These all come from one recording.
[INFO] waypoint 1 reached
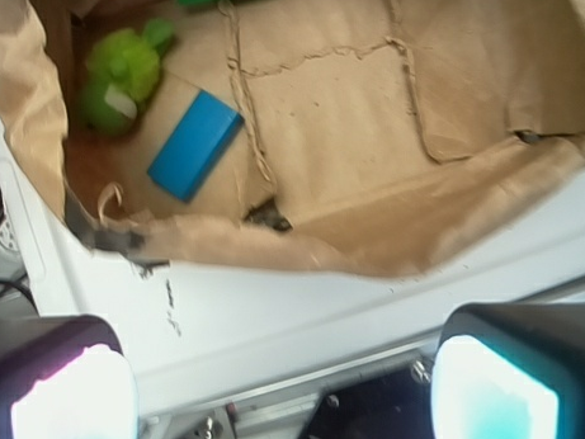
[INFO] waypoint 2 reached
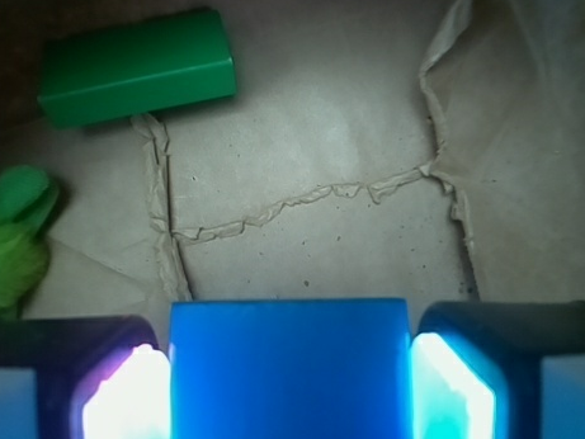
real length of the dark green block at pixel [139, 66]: 64 millimeters.
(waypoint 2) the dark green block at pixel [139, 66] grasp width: 32 millimeters.
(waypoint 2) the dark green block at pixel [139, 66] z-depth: 137 millimeters.
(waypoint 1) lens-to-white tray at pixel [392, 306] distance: 272 millimeters.
